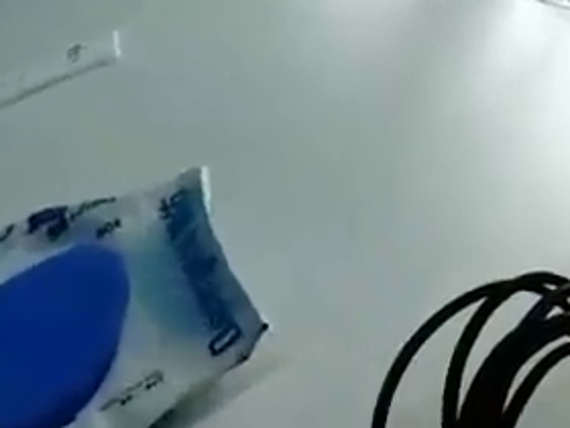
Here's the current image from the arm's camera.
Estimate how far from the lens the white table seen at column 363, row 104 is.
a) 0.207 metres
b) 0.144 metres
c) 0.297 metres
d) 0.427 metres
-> c
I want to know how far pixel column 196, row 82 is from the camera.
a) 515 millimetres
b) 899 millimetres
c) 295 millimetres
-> c
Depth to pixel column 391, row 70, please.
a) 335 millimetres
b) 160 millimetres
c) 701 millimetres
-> a
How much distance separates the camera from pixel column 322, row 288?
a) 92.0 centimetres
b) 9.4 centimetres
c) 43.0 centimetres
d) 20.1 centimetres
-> d
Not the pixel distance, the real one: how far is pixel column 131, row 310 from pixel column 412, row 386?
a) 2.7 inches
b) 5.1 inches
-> b
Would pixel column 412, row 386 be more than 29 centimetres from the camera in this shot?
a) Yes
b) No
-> b
